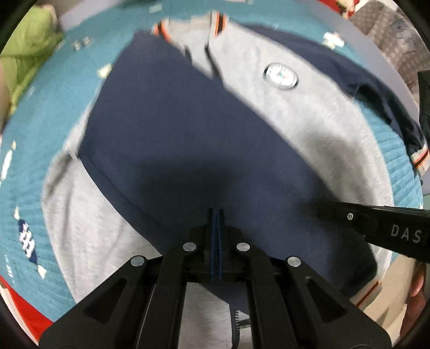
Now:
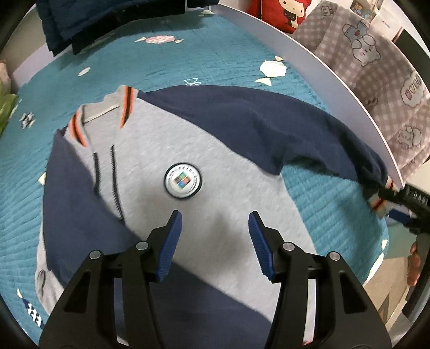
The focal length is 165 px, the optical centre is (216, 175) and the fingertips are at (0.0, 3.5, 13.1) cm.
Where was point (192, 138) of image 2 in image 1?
[284, 54]
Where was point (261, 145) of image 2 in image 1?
[338, 75]
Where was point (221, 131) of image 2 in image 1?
[307, 57]
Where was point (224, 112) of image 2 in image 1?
[306, 48]
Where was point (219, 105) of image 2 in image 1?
[301, 44]
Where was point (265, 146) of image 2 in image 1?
[341, 77]
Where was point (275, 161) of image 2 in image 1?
[352, 85]
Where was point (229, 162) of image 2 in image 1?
[317, 77]
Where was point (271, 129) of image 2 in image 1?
[345, 68]
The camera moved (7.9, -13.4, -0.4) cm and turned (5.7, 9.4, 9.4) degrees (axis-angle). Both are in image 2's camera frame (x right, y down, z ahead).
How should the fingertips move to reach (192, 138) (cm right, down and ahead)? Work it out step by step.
In image 1: (284, 54)
Lens distortion: too large to triangulate
Estimated depth ≈ 23.0 cm
Right of the camera = (x − centre x) × depth ÷ focal length = (192 − 216) × 23.0 ÷ 165 = -3.3 cm
Down from the camera = (y − centre y) × depth ÷ focal length = (138 − 175) × 23.0 ÷ 165 = -5.2 cm
From the fingertips = (right, down, depth) − fingertips = (-3.3, -5.2, 23.0) − (0.0, 3.5, 13.1) = (-3.3, -8.7, 9.9) cm
Between the fingers? no
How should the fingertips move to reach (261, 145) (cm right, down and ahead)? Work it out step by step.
In image 1: (338, 75)
Lens distortion: too large to triangulate
Estimated depth ≈ 23.2 cm
Right of the camera ≈ 6.7 cm
Down from the camera ≈ -4.4 cm
From the fingertips = (right, down, depth) − fingertips = (6.7, -4.4, 23.2) − (0.0, 3.5, 13.1) = (6.7, -7.9, 10.1) cm
Between the fingers? no
